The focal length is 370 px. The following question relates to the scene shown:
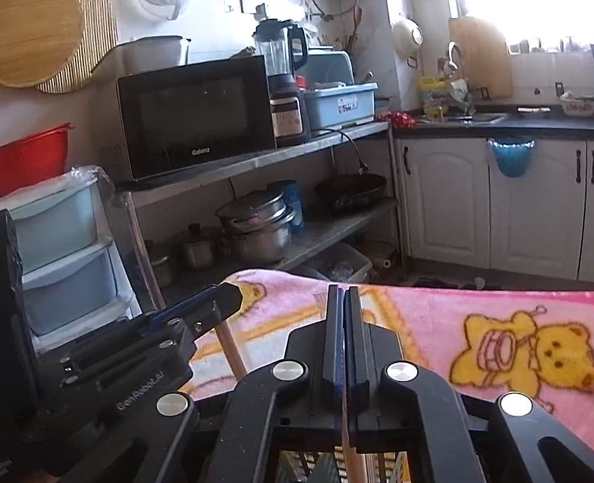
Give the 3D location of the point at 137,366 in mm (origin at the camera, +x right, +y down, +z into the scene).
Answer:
(-66, 51, 134)

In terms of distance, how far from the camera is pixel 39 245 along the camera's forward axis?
27.20 inches

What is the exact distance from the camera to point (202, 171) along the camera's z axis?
944 millimetres

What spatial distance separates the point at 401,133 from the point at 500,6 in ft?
3.283

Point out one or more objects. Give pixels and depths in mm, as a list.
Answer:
- pink bear-print blanket (555, 341): 410 mm

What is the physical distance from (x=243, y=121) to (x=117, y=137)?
33.7cm

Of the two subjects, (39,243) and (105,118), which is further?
(105,118)

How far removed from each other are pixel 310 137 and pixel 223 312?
3.568 feet

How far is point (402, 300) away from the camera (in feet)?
2.009

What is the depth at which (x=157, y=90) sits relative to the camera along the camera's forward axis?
79.4 centimetres

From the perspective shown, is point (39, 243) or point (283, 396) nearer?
point (283, 396)

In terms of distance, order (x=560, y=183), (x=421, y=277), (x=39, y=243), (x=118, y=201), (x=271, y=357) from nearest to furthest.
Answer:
(x=271, y=357)
(x=39, y=243)
(x=118, y=201)
(x=560, y=183)
(x=421, y=277)

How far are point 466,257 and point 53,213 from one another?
1.566 m

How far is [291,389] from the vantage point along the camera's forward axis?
0.079 meters

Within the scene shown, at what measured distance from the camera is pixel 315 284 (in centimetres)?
72.8

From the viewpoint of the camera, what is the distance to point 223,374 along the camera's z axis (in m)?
0.520

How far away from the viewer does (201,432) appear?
70mm

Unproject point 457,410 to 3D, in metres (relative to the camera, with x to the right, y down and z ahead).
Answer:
(0.032, 0.036, 0.065)
